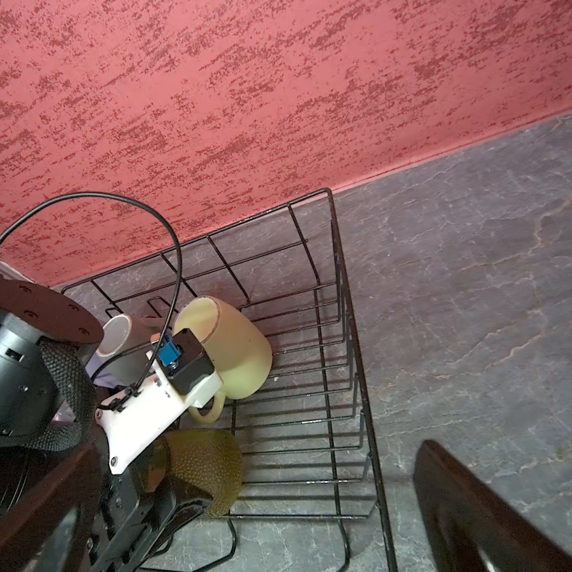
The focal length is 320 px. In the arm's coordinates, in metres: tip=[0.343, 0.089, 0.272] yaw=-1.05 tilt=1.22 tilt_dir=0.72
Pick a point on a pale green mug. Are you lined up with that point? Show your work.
Pale green mug: pixel (238, 355)
Spot straight below the gripper: (397, 538)
Offset right in the picture ~ -0.104 m
Offset up in the picture ~ 0.136 m
Picture right, in the arm's axes = (cos(yaw), sin(yaw)) = (cos(-1.05), sin(-1.05)) = (0.498, -0.867)
Picture up, in the arm's axes = (-sin(yaw), cos(yaw)) = (0.867, 0.498)
Move = offset right * picture right + offset up * picture up = -0.104 * (0.498, -0.867) + 0.136 * (0.867, 0.498) = (0.066, 0.158) m
Target = tip + move = (0.343, 0.089) + (0.066, 0.158) = (0.409, 0.247) m
Distance to move = sqrt(0.066**2 + 0.158**2) = 0.171 m
Lined up (within 0.02 m)? 0.171 >= 0.02, so no
